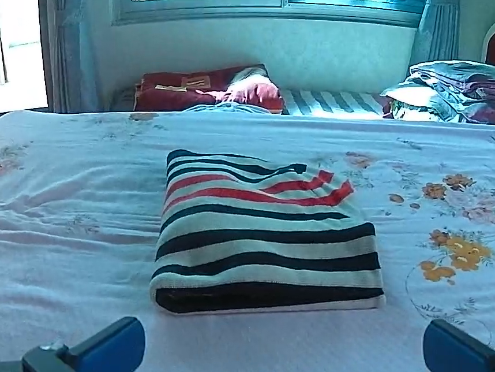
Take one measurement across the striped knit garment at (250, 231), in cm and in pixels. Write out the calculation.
Physical size ≈ 21.7 cm
Opposite edges: (160, 231), (374, 231)
Size in pixels = 374 - 160 = 214 px
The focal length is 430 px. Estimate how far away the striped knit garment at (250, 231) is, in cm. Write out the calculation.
Depth = focal length * physical size / size in pixels = 430 * 21.7 / 214 = 43.6 cm
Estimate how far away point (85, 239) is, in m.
0.464
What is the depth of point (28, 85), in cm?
298.1
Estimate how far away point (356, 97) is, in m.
2.092
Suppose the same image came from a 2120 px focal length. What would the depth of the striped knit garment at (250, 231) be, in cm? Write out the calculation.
Depth = focal length * physical size / size in pixels = 2120 * 21.7 / 214 = 215.0 cm
